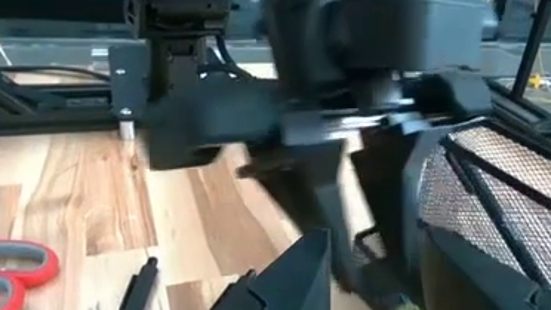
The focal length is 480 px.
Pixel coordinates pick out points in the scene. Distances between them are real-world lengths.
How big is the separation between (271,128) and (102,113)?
12.30 inches

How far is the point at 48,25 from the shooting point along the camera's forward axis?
79.5 centimetres

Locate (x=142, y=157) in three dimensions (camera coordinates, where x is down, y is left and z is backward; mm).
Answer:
(3, 112, -433)

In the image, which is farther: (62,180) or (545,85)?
(545,85)

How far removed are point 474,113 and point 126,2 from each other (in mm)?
337

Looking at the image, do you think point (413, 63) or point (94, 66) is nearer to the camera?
point (413, 63)

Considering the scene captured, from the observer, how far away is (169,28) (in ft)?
1.466

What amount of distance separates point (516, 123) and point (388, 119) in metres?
0.372

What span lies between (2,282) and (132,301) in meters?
0.069

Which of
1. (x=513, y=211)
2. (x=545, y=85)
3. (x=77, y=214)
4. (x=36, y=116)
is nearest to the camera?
(x=513, y=211)

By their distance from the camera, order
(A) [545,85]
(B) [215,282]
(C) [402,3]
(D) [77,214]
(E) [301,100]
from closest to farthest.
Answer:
(C) [402,3] < (E) [301,100] < (B) [215,282] < (D) [77,214] < (A) [545,85]

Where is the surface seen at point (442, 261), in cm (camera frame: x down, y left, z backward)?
(2.0, -3.1, -8.5)

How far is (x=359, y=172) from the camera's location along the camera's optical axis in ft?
0.800

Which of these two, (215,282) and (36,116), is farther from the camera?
(36,116)

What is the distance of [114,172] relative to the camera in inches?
16.09

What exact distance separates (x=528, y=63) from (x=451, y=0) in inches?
123.31

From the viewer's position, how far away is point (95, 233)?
340 mm

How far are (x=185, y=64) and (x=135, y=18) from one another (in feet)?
0.189

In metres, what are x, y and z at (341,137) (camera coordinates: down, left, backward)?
(-0.008, -0.030, -0.217)

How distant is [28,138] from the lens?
449mm

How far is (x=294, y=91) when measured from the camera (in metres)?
0.209

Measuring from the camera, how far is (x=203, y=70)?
1.589 ft

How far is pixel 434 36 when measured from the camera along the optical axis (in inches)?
7.32
